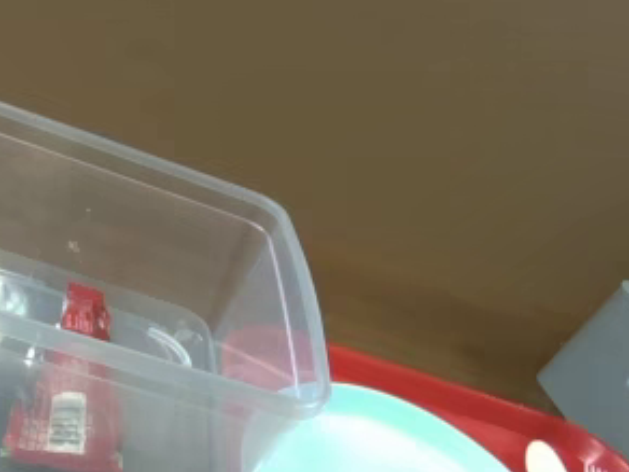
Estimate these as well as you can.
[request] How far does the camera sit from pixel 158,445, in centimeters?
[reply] 25.2cm
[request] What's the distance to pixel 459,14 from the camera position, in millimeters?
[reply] 596mm
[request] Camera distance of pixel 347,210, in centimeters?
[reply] 65.9cm
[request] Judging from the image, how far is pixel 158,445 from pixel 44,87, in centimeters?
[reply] 38.9cm
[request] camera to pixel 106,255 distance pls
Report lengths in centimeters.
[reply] 40.0cm
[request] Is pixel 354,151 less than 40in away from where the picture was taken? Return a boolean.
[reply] true
